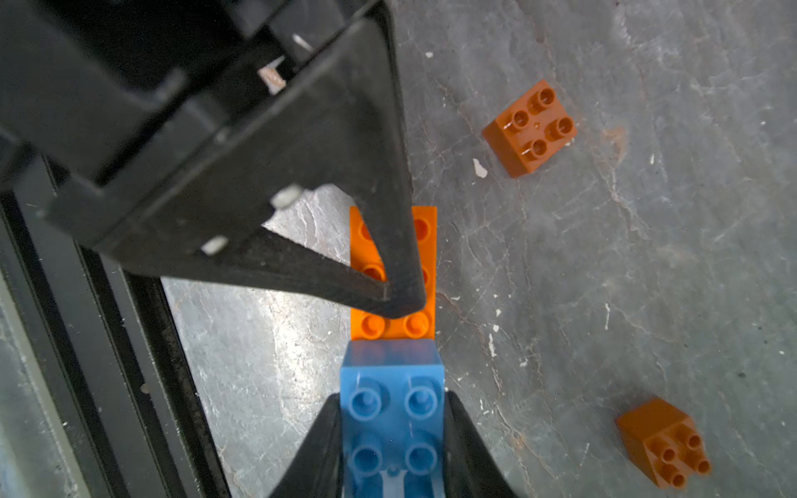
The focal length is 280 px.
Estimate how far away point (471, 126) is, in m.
0.158
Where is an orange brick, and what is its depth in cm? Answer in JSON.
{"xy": [532, 128], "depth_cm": 14.1}
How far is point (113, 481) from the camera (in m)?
0.160
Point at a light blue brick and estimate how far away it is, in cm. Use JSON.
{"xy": [391, 370], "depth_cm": 8.3}
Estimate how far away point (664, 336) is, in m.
0.175
